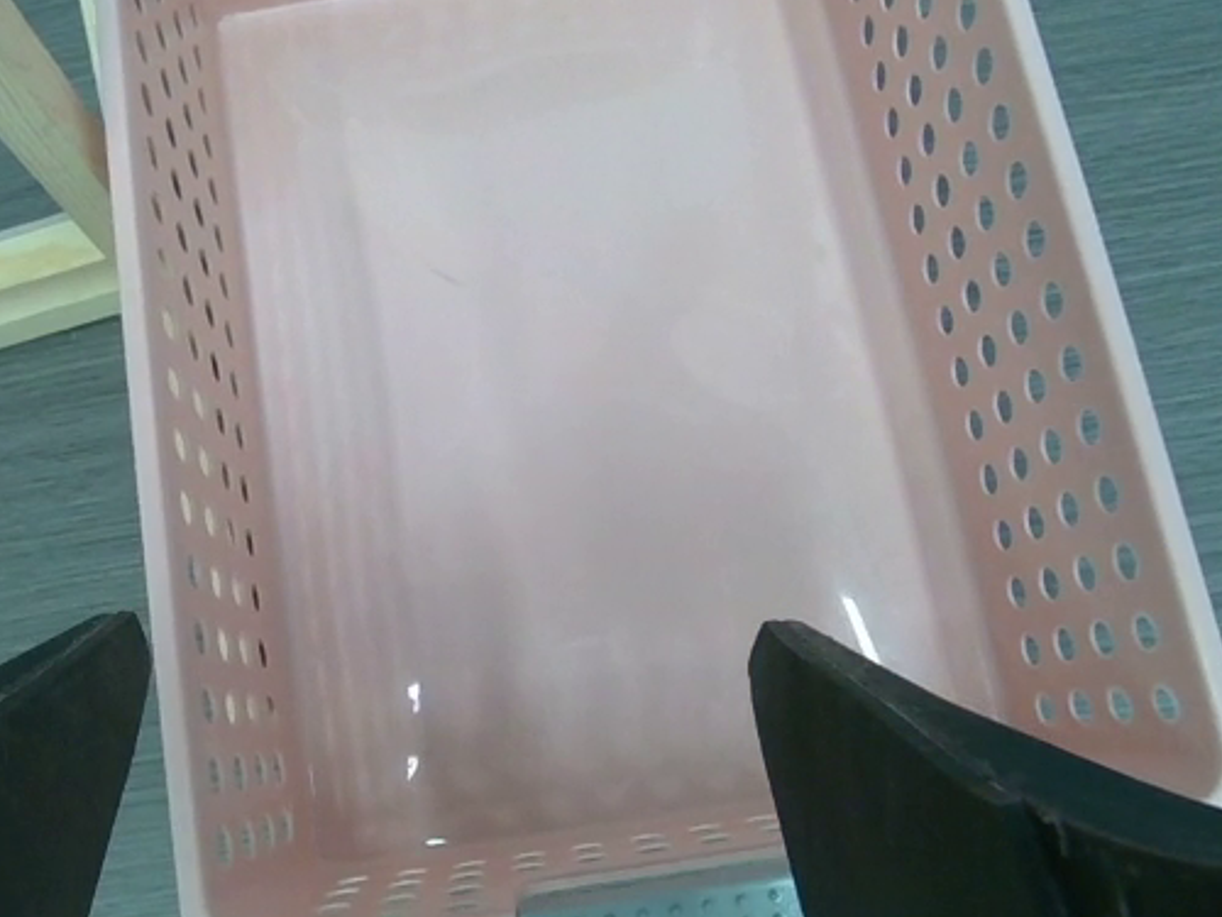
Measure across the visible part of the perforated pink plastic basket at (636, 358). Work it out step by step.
Actual size ≈ 21.0 cm
Edge pixels: (137, 465), (1135, 354)
Apparent size = √((1135 − 137)² + (465 − 354)²) = 1004 px
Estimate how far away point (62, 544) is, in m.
0.31
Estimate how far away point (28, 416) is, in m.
0.32
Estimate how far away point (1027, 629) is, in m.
0.26
